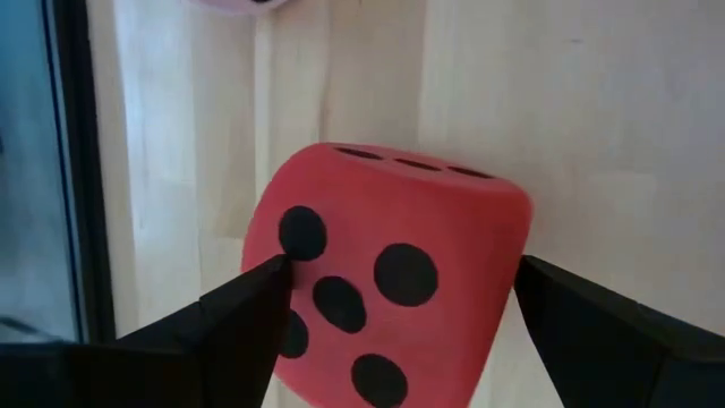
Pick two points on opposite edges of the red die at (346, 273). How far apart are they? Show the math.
True size ≈ 7.8 cm
Edge pixels: (244, 242), (499, 320)
Apparent size = √((499 - 244)² + (320 - 242)²) = 267 px
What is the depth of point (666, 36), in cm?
12.1
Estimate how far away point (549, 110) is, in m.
0.14
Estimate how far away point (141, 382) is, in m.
0.05
